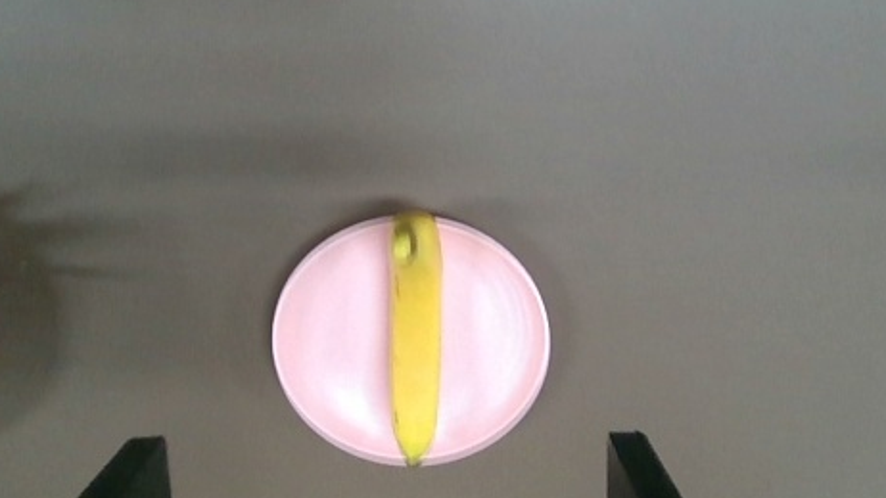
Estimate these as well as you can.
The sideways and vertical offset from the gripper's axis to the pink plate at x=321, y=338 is 7 centimeters to the left and 10 centimeters down.
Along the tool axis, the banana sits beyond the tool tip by 33 centimeters.
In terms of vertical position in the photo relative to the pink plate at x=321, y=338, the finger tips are further down.
